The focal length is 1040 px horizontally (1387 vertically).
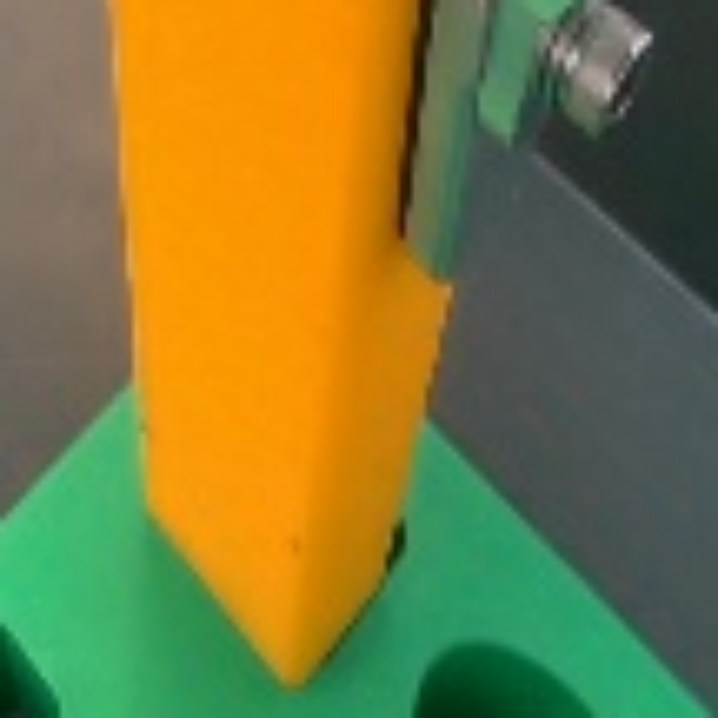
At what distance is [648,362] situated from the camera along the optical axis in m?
0.341

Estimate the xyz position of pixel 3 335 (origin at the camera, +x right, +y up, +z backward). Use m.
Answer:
(-0.110, 0.005, -0.310)

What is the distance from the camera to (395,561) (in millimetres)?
244

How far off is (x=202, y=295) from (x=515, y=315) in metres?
0.194

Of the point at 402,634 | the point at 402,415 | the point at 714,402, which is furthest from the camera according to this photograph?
the point at 714,402

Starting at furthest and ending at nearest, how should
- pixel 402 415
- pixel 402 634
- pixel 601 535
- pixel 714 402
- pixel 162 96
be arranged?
pixel 714 402 → pixel 601 535 → pixel 402 634 → pixel 402 415 → pixel 162 96

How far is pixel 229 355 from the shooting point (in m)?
0.166

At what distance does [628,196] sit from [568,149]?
0.077ft

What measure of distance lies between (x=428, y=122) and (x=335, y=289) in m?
0.026

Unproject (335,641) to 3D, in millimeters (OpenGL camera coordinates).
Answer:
(-6, -46, -229)

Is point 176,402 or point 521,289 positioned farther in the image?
point 521,289

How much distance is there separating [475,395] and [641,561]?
0.195ft

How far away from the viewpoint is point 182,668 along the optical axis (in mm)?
226

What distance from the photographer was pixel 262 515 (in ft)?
0.608

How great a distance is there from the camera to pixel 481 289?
344 millimetres

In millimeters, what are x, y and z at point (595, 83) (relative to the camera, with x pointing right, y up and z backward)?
(24, 21, -108)

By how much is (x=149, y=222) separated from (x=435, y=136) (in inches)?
2.43

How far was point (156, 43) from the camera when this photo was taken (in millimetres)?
137

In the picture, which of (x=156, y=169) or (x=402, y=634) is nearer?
(x=156, y=169)

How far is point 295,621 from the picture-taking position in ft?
0.659

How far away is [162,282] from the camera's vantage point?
0.169 m

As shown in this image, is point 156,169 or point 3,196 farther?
point 3,196

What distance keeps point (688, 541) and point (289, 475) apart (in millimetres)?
181
